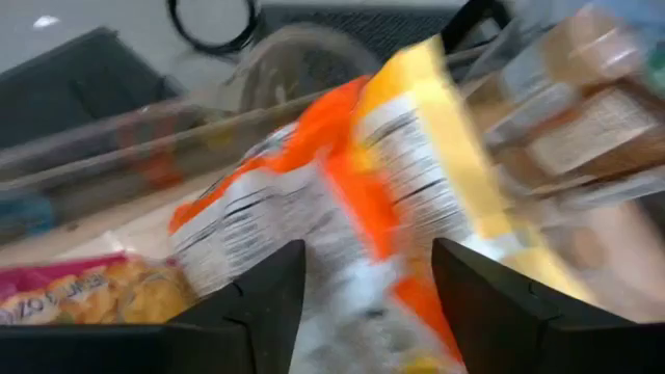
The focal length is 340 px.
Tell me the sideways distance I'd have to cover to line up with the orange-and-yellow snack packet seen at (364, 197). Reply in plain English. Answer: Just about 0.1 cm left.
